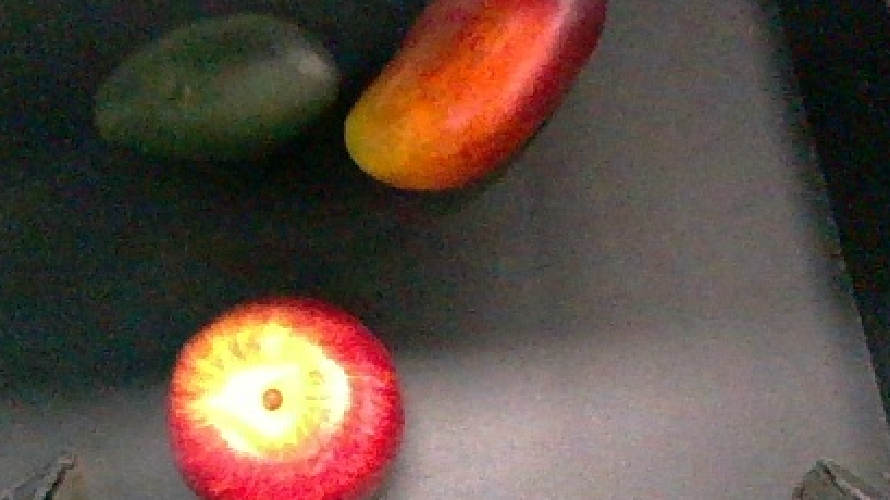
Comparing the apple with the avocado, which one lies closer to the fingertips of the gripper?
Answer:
the apple
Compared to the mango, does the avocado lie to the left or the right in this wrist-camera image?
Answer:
left
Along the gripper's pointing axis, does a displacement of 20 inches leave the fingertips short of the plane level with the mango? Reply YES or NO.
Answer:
NO
